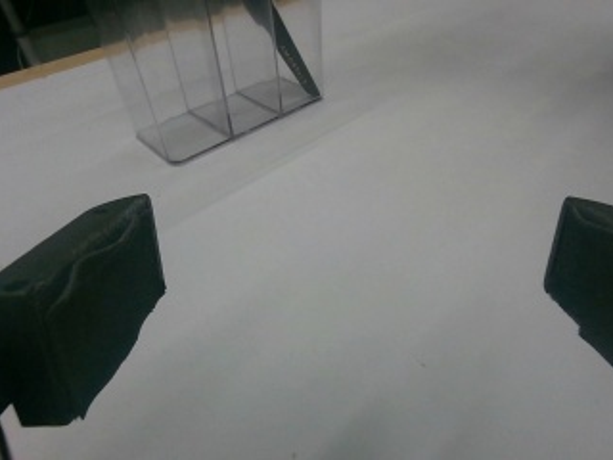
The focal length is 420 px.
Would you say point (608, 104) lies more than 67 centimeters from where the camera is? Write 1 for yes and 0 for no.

0

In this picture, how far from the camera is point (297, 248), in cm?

20.4 centimeters

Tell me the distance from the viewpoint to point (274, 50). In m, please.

0.263 meters

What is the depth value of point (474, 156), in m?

0.253 meters

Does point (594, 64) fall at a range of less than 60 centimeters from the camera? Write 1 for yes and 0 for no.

1

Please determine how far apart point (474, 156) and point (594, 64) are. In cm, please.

20.0 centimeters

